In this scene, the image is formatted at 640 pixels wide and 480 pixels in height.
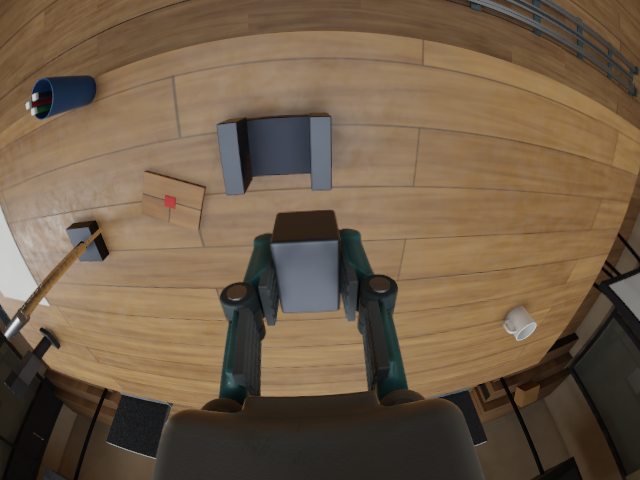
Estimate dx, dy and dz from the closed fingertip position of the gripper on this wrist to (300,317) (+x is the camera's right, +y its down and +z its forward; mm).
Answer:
(-45, 189, 545)

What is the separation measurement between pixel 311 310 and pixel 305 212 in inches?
1.93

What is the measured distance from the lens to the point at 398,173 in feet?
1.611

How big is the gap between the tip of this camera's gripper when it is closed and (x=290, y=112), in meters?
0.372

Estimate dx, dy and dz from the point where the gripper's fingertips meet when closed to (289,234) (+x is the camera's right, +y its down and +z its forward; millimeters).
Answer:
(-7, -15, -21)

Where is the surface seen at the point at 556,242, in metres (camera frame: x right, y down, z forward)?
(0.738, 0.008, 0.610)

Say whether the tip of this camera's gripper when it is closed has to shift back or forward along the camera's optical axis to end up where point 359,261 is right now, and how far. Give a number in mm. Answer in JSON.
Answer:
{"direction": "back", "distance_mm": 20}

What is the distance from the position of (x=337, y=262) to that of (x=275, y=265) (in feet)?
0.089

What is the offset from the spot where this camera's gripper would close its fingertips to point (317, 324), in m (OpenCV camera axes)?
(-0.001, 0.214, 0.563)

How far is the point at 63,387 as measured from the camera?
2224mm

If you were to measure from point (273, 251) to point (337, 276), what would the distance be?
31 mm

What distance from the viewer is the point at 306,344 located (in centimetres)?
74.4

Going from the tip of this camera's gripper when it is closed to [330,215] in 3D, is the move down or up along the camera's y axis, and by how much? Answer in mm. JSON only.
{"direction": "up", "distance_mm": 25}

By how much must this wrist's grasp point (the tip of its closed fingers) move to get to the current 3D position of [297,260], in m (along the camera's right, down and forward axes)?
(-0.004, -0.004, -0.020)

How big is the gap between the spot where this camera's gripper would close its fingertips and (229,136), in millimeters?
285

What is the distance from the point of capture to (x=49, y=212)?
1.535 feet

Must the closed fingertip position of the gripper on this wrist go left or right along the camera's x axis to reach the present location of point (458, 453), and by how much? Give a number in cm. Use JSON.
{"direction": "right", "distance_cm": 3.3}

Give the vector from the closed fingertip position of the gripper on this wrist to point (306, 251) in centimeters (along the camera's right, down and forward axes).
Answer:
(0.0, -0.8, -2.3)

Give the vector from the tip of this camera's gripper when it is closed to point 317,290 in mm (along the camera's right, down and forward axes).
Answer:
(5, 11, -11)

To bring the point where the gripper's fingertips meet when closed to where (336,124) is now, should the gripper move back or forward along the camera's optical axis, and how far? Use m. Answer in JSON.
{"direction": "forward", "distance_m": 0.303}
